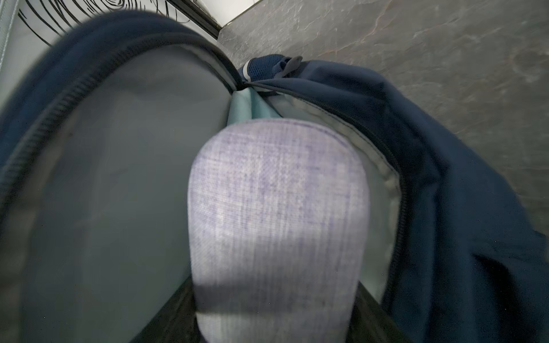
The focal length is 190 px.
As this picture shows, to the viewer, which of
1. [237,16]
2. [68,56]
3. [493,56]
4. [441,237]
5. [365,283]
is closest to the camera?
[68,56]

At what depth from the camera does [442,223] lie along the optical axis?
8.9cm

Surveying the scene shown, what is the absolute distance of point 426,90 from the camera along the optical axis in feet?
0.615

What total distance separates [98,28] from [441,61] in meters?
0.259

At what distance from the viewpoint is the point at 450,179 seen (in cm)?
9.0

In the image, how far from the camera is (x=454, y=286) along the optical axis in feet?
0.272

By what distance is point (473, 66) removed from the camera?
0.547 feet

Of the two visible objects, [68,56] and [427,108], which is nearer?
[68,56]

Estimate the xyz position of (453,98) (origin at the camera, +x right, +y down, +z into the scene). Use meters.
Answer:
(0.167, -0.060, 0.173)

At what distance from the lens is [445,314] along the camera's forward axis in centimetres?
8.3

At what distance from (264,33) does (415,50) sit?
30.4cm

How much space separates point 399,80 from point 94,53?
0.250 meters

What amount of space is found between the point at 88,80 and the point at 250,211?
6.7cm

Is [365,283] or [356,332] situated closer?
[356,332]

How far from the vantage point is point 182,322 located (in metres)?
0.069

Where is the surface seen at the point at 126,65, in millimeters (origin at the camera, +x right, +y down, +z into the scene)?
(-56, -39, 76)

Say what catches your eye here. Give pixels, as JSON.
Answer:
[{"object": "lilac pouch", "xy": [276, 207]}]

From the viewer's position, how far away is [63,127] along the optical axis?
63 millimetres
